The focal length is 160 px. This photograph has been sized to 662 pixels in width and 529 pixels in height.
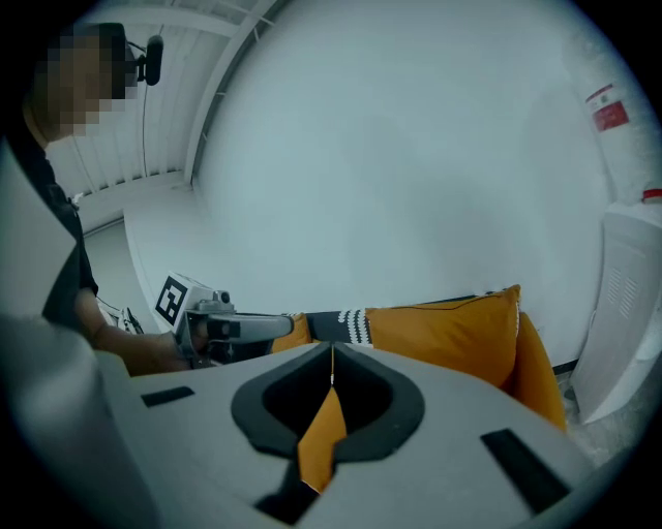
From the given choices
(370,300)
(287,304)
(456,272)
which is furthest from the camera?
(287,304)

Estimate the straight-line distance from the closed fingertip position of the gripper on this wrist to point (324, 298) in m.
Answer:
0.84

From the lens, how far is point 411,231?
540 millimetres

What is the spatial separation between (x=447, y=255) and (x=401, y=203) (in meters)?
0.25

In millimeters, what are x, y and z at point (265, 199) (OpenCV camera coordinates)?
(-441, -427, 936)

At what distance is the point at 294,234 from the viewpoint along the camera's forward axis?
0.89m

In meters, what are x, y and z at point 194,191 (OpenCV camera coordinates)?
(-1.964, -1.047, 1.678)

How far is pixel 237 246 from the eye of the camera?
137.6 centimetres

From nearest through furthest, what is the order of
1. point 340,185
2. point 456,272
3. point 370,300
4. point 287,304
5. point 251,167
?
point 456,272 → point 340,185 → point 370,300 → point 251,167 → point 287,304

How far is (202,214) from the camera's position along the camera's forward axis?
171.7 centimetres

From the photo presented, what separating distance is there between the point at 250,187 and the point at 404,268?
1122 mm

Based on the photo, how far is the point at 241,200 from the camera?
3.619 feet

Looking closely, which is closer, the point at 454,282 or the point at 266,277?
the point at 454,282

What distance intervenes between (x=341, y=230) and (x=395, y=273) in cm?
30.5

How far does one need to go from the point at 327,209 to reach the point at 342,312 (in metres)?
0.56

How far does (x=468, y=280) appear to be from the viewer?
1.540 ft

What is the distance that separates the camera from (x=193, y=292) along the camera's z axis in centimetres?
16.4

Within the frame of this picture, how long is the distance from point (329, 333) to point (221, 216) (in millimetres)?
1561

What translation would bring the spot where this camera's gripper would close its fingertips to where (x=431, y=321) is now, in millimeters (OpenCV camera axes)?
(315, 124, 314)

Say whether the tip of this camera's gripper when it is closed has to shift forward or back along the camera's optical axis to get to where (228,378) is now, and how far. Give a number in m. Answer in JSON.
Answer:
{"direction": "back", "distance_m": 0.058}

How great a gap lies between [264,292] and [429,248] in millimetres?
1328

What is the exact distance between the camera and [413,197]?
49.1 cm

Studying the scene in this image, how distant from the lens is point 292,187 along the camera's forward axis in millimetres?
781

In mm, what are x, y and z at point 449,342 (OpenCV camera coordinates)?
(338, 225, 361)

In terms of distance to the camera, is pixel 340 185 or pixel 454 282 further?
pixel 340 185

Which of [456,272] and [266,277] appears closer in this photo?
[456,272]

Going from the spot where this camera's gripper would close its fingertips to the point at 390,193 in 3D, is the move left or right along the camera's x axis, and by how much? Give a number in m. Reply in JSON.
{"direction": "right", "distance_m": 0.222}
